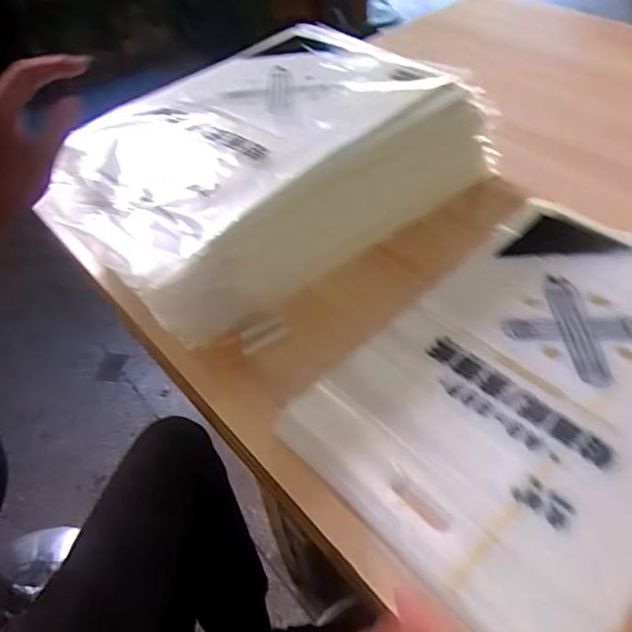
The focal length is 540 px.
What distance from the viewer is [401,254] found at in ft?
2.222

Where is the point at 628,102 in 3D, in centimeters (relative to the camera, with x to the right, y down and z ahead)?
(55.4, -37.8, 96.0)

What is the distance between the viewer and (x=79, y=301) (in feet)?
6.045

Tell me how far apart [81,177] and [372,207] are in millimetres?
328

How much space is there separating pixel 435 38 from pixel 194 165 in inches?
30.07

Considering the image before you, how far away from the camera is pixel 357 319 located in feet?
2.098

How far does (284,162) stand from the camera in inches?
22.73

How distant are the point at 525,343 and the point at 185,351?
37.2 centimetres

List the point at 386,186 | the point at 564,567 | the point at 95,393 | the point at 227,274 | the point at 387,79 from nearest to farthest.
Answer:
the point at 564,567
the point at 227,274
the point at 386,186
the point at 387,79
the point at 95,393

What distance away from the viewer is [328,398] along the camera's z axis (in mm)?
537

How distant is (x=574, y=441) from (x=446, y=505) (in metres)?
0.140

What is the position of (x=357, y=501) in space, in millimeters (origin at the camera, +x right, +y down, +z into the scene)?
(36, 163, 478)

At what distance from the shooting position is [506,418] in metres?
0.527

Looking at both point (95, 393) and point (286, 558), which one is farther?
point (95, 393)

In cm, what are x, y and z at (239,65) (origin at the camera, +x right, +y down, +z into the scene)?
(-10.8, -35.4, 76.6)

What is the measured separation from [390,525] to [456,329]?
0.234 meters

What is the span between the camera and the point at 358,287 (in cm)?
65.6

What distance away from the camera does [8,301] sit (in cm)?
188.7

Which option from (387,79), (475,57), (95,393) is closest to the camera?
(387,79)

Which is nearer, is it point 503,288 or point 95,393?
point 503,288

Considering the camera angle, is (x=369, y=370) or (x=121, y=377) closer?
(x=369, y=370)

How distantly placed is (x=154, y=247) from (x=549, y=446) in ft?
1.367

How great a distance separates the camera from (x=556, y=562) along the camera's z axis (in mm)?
436
